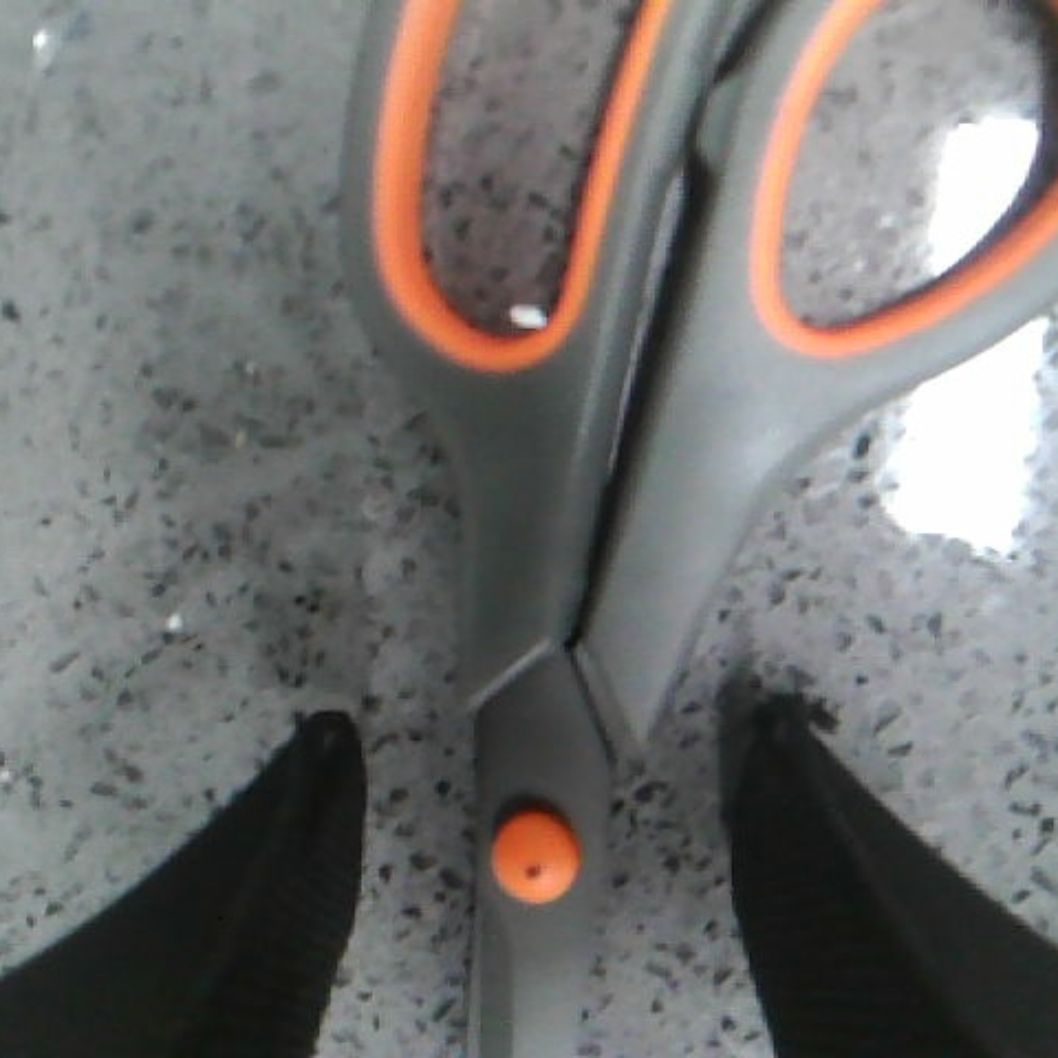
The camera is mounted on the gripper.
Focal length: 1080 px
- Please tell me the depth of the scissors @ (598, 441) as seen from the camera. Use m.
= 0.117
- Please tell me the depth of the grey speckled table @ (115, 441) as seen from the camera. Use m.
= 0.131
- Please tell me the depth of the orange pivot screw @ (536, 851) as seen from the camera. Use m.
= 0.124
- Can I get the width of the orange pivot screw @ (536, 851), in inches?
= 0.4
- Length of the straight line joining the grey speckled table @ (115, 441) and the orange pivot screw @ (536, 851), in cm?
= 7.0
